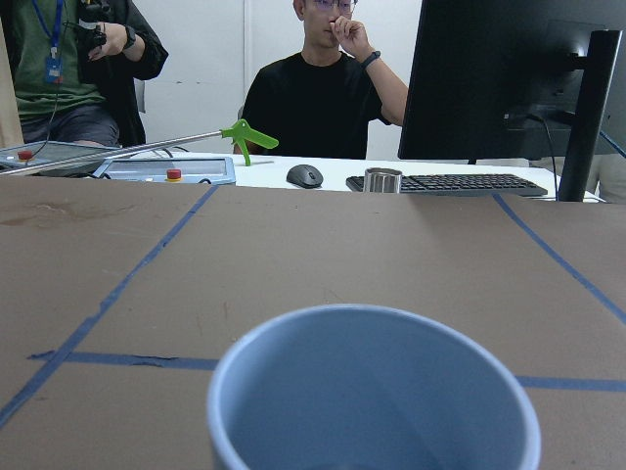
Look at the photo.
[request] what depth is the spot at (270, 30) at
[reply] 234.0cm
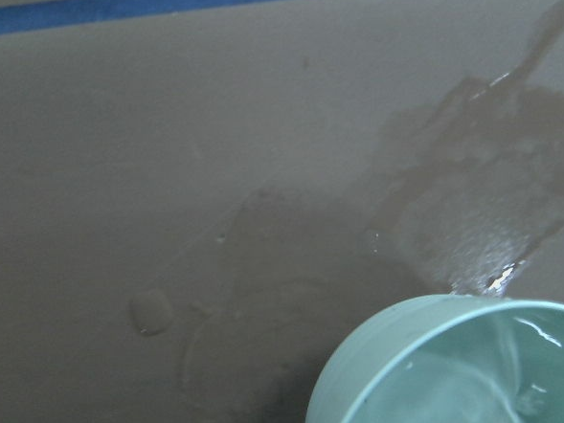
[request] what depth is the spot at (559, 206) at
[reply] 19.0cm
